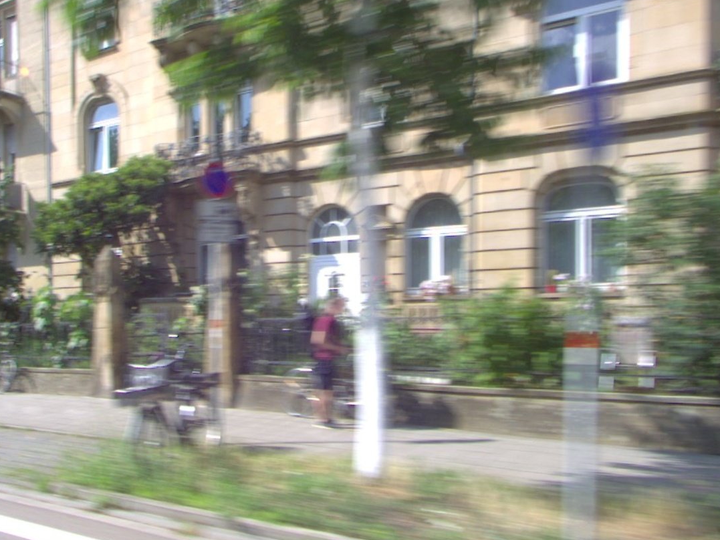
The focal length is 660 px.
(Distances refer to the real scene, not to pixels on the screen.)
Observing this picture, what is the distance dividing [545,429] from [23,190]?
18.9 m

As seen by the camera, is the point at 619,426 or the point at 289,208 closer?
the point at 619,426

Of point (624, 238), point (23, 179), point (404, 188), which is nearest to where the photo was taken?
point (624, 238)

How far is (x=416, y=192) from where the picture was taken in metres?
15.0

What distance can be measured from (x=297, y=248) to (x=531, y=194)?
552 cm

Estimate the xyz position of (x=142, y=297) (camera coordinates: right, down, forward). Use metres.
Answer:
(-5.77, 0.68, 16.84)

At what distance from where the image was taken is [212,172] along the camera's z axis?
7.35m

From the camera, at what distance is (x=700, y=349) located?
23.2 feet

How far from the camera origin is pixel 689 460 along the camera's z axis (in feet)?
22.9

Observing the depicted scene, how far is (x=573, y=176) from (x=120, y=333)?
9.09 meters

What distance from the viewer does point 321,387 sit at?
27.0 feet

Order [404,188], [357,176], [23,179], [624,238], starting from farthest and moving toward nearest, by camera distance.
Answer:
[23,179]
[404,188]
[624,238]
[357,176]

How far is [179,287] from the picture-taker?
56.9 ft

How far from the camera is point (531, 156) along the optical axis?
5.77 m

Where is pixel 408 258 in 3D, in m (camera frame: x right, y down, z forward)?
(1.06, -0.22, 15.22)

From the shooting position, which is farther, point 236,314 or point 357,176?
point 236,314

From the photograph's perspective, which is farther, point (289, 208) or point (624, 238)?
point (289, 208)

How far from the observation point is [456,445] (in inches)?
295

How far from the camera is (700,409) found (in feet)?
24.1

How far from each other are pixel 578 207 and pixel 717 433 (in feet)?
24.3

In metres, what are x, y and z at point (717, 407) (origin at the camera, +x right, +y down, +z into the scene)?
(3.68, 1.39, 7.27)

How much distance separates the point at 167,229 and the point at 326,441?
11828 millimetres

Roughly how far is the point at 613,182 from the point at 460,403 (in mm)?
6924
